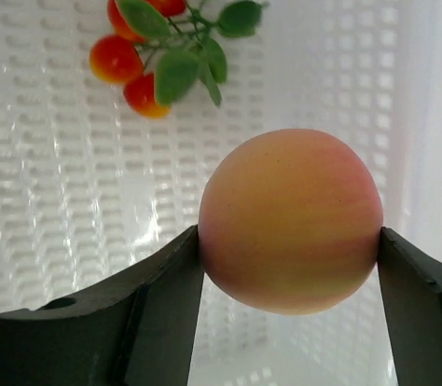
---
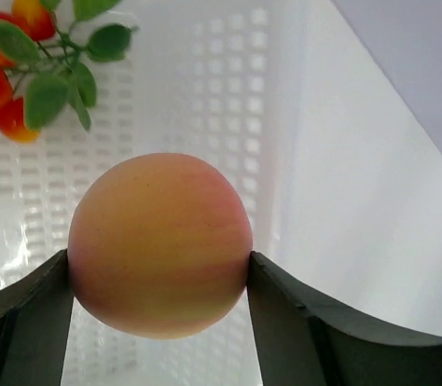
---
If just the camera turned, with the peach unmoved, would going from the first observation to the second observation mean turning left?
no
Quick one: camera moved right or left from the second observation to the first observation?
left
